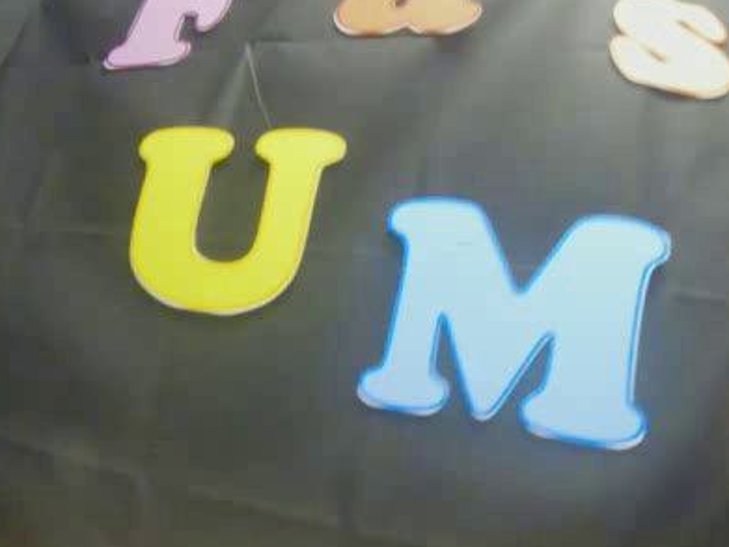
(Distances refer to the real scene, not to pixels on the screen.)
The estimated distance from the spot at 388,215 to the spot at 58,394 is 581 millimetres.
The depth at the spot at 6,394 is 848 millimetres.
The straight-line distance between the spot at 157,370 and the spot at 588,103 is 712 millimetres.
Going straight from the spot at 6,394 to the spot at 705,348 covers 1027 millimetres.
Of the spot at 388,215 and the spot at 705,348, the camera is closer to the spot at 705,348.
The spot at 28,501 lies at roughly 809 millimetres from the camera.
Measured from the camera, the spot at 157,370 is 798 millimetres away.
